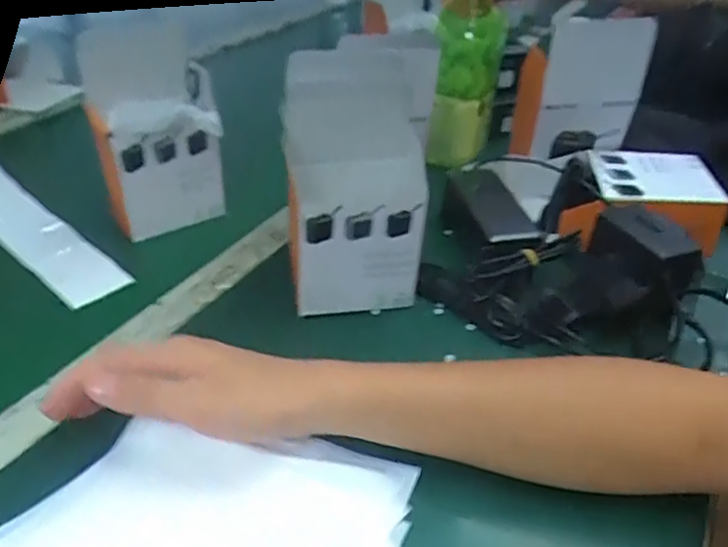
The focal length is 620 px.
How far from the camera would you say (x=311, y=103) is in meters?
0.452

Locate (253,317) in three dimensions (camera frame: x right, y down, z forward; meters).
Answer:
(-0.096, 0.038, 0.536)

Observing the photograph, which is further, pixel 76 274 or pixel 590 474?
pixel 76 274

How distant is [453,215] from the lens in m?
0.594

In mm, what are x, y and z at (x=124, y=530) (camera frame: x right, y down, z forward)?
(-145, 156, 377)

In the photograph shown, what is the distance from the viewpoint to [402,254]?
0.491 meters

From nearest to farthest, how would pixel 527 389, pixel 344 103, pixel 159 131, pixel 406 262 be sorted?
pixel 527 389 → pixel 344 103 → pixel 406 262 → pixel 159 131

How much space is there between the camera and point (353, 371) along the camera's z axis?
0.390m

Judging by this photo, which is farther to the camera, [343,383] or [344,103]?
[344,103]

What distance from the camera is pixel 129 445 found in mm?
393

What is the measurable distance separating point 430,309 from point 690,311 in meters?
0.210

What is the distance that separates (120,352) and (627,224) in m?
0.393

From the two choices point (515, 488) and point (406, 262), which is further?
point (406, 262)

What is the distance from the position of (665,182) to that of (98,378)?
50.4cm

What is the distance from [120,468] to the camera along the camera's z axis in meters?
0.389

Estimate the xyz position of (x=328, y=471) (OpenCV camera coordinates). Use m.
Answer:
(-0.023, 0.126, 0.396)

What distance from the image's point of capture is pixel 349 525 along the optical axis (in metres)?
0.389

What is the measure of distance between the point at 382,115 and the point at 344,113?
27 millimetres

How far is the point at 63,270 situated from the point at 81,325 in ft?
0.216

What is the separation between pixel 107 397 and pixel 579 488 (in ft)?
0.942

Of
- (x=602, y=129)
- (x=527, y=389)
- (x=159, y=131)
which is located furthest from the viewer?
(x=602, y=129)

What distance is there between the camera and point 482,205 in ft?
1.873

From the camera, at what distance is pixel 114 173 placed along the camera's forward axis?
0.575 metres
